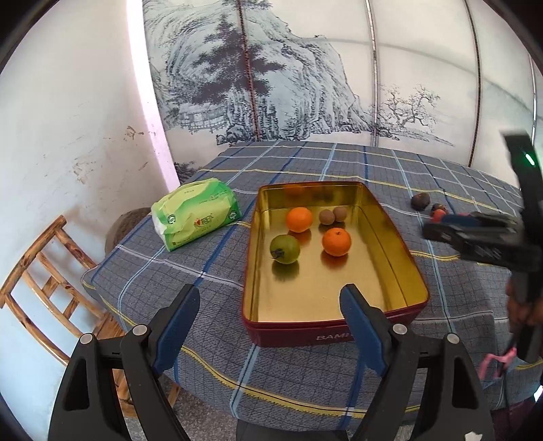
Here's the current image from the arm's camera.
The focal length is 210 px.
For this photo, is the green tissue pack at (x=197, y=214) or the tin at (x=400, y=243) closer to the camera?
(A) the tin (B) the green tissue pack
A
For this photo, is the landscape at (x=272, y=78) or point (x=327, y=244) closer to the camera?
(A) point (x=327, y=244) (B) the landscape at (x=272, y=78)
A
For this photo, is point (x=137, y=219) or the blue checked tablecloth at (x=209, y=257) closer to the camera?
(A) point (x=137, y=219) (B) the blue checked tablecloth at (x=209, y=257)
B
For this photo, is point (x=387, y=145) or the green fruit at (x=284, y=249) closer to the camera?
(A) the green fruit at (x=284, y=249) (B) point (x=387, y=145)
A
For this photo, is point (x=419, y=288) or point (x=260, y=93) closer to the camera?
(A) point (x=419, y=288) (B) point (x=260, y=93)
A
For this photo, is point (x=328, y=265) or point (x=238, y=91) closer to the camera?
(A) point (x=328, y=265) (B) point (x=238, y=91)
A
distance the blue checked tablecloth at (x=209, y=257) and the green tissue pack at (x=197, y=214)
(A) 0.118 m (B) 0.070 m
B
